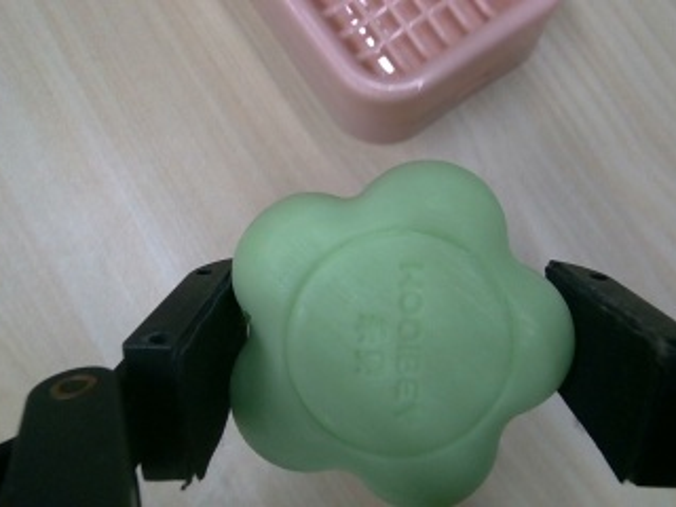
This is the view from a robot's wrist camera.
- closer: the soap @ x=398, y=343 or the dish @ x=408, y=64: The soap
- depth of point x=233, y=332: 82 millimeters
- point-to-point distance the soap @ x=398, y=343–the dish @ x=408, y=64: 109 millimeters
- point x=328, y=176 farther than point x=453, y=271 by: 99 millimeters
